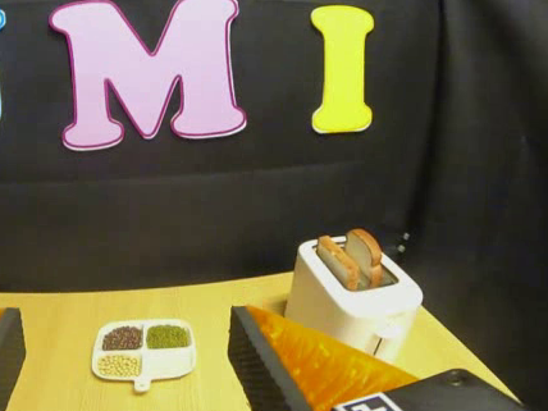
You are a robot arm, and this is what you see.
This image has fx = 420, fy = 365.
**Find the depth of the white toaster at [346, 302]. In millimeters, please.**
481 millimeters

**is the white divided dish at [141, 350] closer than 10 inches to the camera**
No

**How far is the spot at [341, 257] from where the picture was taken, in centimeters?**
54.8 centimeters

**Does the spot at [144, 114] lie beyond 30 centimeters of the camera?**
Yes

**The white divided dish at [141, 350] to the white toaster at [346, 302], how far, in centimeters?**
33.4 centimeters

